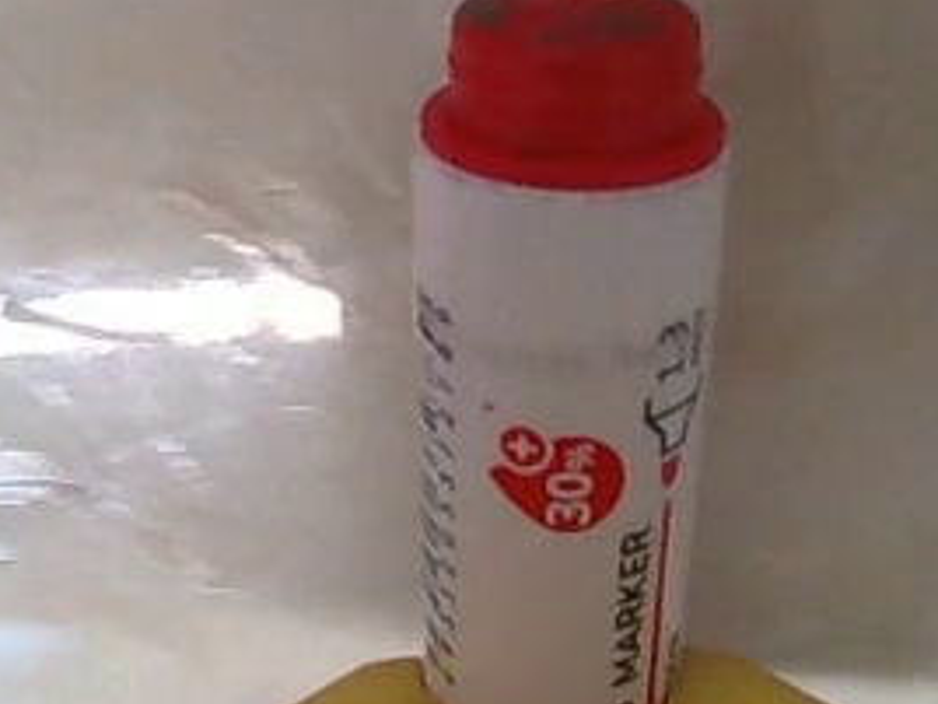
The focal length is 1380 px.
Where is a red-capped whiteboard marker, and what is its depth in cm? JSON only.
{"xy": [572, 138], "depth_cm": 6.8}
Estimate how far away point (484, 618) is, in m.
0.079
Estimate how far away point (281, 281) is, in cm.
9.4
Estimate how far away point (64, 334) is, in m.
0.098
